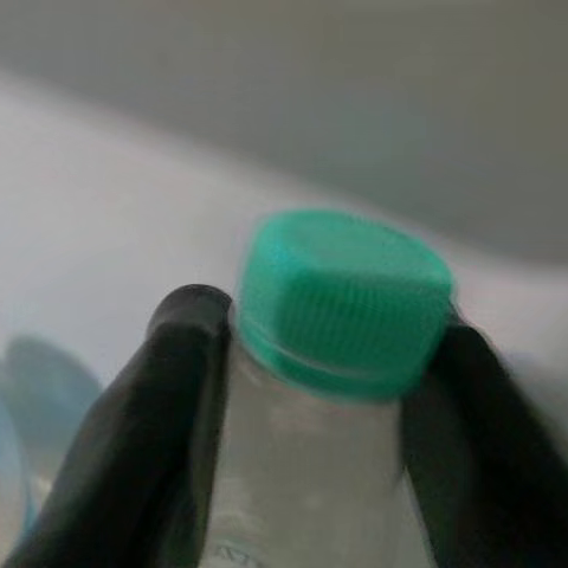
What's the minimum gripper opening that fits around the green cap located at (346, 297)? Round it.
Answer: 3 centimeters
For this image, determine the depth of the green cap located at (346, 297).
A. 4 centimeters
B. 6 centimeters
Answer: B
